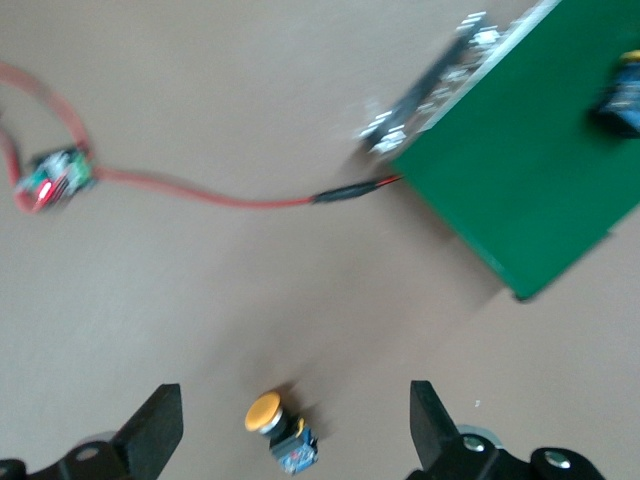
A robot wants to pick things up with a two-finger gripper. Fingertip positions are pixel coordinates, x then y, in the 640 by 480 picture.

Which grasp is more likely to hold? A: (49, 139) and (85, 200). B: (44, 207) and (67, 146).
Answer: A

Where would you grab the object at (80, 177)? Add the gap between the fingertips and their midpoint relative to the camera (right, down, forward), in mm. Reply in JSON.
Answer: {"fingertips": [[41, 146], [73, 203]], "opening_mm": 52, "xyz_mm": [-230, -60, 332]}

